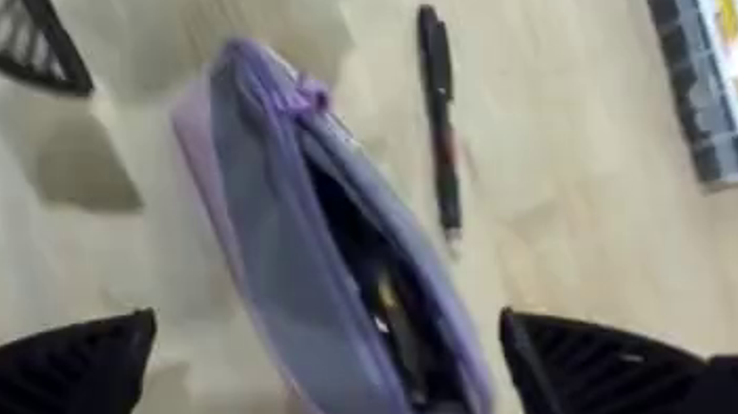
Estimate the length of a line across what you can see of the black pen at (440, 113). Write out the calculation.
True span: about 13.2 cm
Endpoints: (430, 6), (453, 240)
Span in pixels = sqrt((453 - 430)^2 + (240 - 6)^2) = 235 px
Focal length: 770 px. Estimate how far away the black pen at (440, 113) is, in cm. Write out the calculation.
Distance from the camera = focal length * true span / span in pixels = 770 * 13.2 / 235 = 43.3 cm
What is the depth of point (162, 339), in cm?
39.8
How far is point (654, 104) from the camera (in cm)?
46.0
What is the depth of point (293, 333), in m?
0.352
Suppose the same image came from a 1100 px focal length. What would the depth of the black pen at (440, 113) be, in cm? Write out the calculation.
Distance from the camera = focal length * true span / span in pixels = 1100 * 13.2 / 235 = 61.8 cm
